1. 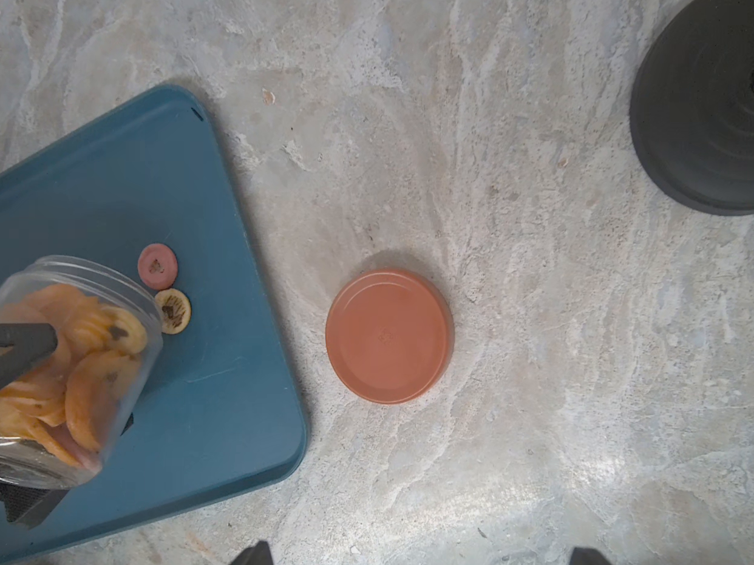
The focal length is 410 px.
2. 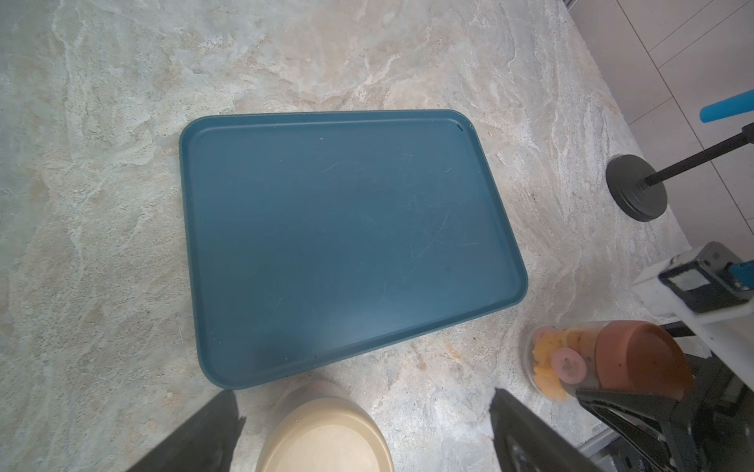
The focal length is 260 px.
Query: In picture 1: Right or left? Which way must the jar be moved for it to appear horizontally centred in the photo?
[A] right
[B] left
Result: [A]
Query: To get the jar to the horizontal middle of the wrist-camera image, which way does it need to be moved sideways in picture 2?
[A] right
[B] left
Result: [B]
